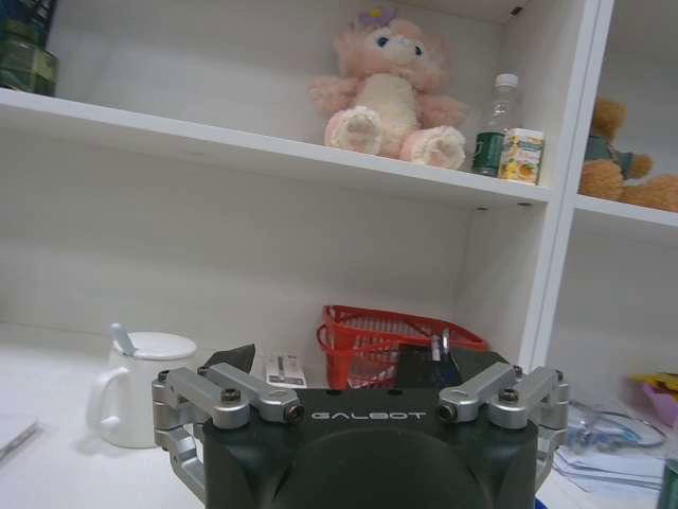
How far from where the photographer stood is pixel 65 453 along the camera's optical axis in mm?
382

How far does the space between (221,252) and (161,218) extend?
119 millimetres

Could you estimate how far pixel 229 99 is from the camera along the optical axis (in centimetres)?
71.9

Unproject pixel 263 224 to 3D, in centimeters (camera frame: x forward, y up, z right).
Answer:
(74.1, 6.0, -12.5)

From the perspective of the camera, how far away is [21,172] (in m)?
0.70

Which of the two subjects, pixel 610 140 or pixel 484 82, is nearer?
pixel 610 140

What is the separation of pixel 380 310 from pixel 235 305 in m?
0.26

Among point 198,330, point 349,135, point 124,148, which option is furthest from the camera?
point 198,330

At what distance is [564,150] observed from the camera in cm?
53.6

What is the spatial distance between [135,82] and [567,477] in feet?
2.82

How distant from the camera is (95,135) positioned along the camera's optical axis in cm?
58.7

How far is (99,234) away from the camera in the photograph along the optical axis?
28.27 inches

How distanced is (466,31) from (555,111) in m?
0.29

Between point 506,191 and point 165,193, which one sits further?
point 165,193

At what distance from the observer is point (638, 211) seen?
550 millimetres

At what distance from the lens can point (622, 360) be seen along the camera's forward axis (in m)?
0.82

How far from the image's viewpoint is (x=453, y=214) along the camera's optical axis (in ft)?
2.53

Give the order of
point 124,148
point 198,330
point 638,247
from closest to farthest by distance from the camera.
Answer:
point 124,148 → point 198,330 → point 638,247

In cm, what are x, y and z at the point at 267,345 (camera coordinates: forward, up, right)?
(75.5, -15.8, -12.0)

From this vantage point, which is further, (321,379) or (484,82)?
(484,82)

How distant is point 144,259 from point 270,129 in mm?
317

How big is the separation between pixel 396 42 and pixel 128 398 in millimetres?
584

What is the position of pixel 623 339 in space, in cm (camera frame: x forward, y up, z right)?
(82.1, -16.3, 57.8)
